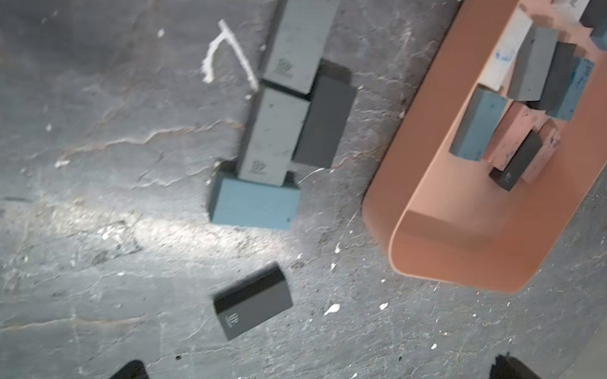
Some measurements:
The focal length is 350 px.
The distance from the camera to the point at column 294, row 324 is 24.8 centimeters.
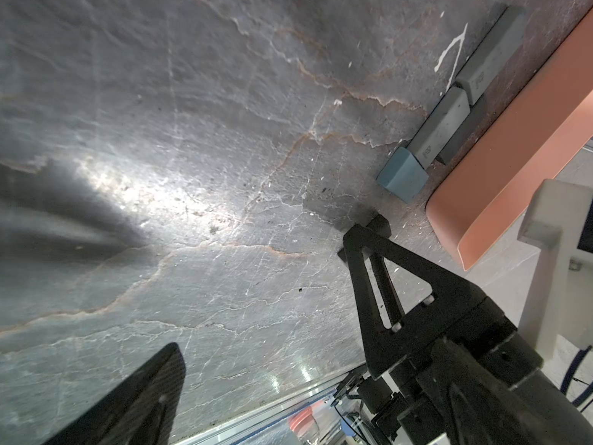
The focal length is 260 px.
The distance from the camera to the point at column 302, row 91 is 9.8 centimeters.
